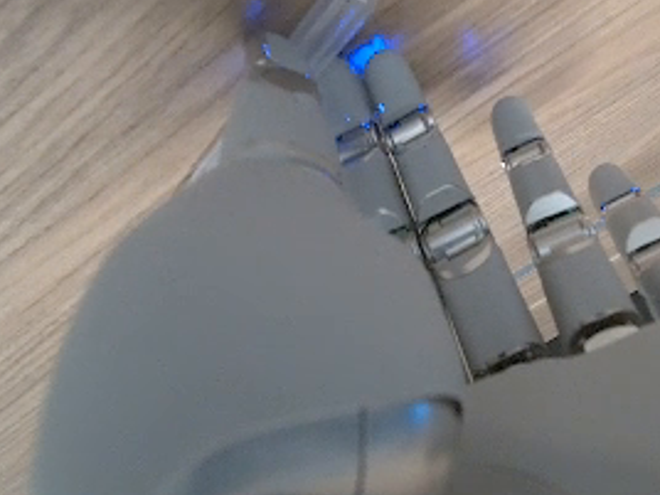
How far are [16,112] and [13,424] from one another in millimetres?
188

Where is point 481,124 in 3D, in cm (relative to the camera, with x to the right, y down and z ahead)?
(6.0, -4.5, 20.6)

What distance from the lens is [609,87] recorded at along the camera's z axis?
0.21 metres

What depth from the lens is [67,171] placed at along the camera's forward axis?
6.73 inches

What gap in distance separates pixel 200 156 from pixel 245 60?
37 millimetres

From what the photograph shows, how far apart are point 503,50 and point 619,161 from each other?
5.23 inches

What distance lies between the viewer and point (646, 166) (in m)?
0.28

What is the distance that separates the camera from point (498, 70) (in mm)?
183

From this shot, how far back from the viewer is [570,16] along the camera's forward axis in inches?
6.75

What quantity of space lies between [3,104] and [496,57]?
0.14 m

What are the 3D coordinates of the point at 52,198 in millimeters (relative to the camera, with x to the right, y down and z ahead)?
(-76, -14, 177)

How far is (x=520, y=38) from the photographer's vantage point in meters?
0.17

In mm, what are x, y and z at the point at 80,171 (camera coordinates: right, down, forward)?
(-68, -20, 172)

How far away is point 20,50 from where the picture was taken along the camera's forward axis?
0.14 meters

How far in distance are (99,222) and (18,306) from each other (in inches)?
1.93

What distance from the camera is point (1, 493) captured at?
0.36 m

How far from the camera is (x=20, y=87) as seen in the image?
5.72 inches
